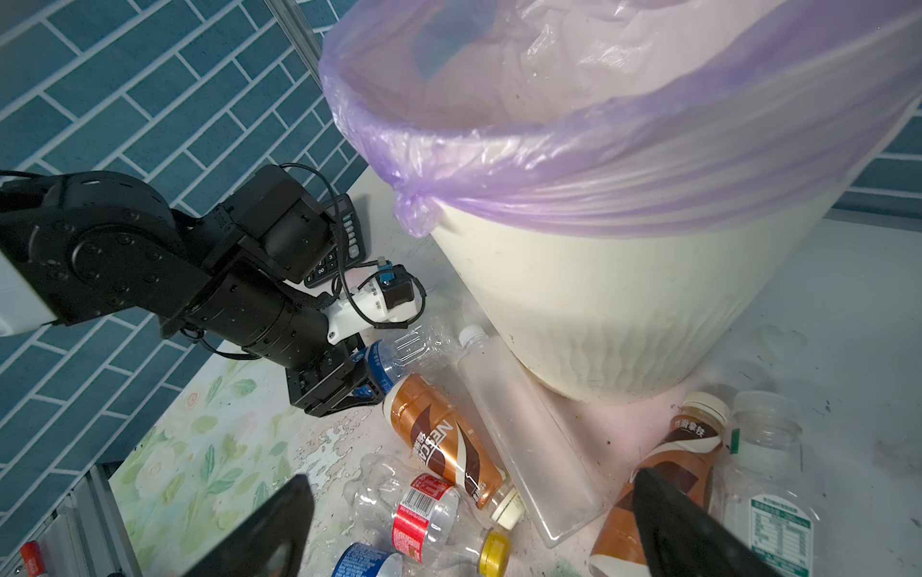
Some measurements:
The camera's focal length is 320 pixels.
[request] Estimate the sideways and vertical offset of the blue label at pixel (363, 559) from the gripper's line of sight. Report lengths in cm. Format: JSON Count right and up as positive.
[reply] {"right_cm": -9.1, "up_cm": -23.1}
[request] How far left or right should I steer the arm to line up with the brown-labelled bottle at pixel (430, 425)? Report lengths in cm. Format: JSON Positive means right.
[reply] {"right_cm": -3.4}
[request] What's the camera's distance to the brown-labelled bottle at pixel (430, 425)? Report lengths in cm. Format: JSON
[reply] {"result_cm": 31.5}
